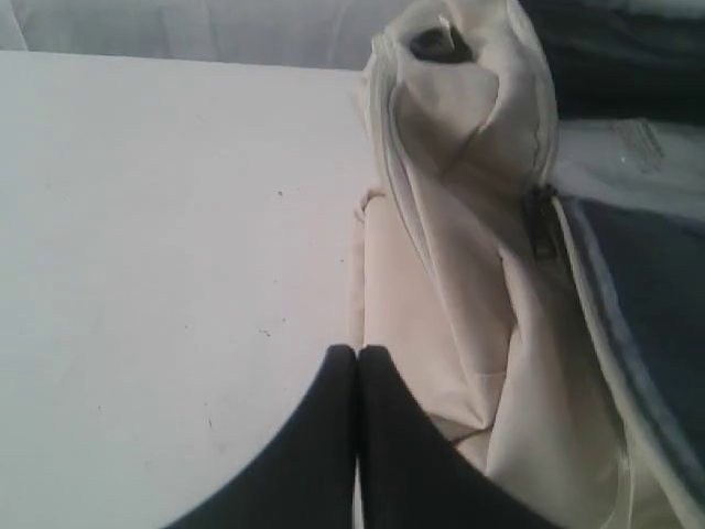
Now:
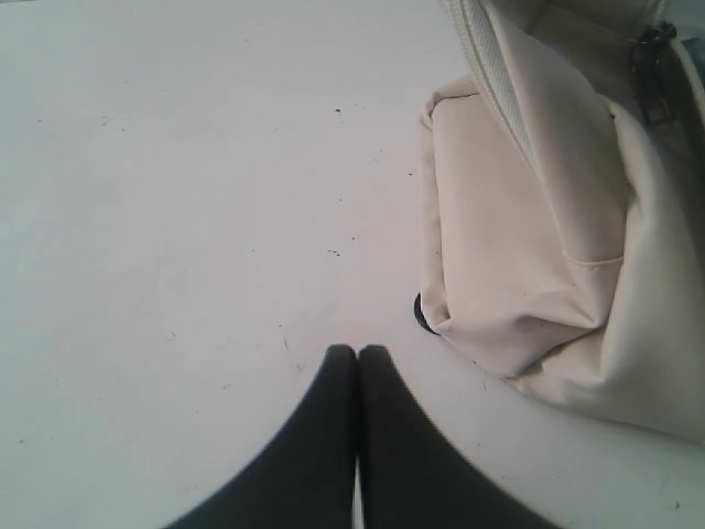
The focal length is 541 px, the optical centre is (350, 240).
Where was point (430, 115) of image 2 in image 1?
[363, 209]
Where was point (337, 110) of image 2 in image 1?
[279, 193]
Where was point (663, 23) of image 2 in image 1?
[547, 184]
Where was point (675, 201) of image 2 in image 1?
[547, 331]
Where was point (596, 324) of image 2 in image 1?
[484, 425]
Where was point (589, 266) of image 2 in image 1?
[480, 377]
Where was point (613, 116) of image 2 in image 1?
[501, 258]
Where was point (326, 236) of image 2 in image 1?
[259, 317]
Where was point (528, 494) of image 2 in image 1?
out of view
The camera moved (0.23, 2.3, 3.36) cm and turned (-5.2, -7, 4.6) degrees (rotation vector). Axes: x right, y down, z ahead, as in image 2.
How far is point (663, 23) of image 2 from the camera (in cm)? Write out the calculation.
Match in image 1: (547, 184)
Lens distortion: small
Without the rotation = (547, 184) rotated by (5.2, 7, -4.6) degrees = (622, 110)
Parallax in y = 110 - 23 = 87 px
Pixels from centre = 110 - 240 = -130 px
Depth = (focal length * move down - pixels from centre * move ahead) / parallax = (541 * 2.3 - (-130) * 3.36) / 87 = (1244.3 - (-436.8)) / 87 = 1681.1 / 87 = 19.3 cm
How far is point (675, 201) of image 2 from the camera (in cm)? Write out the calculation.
Match in image 1: (547, 331)
Lens distortion: small
Without the rotation = (547, 331) rotated by (5.2, 7, -4.6) degrees = (628, 265)
Parallax in y = 265 - 201 = 64 px
Pixels from centre = 265 - 240 = 25 px
Depth = (focal length * move down - pixels from centre * move ahead) / parallax = (541 * 2.3 - 25 * 3.36) / 64 = (1244.3 - 84) / 64 = 1160.3 / 64 = 18.1 cm
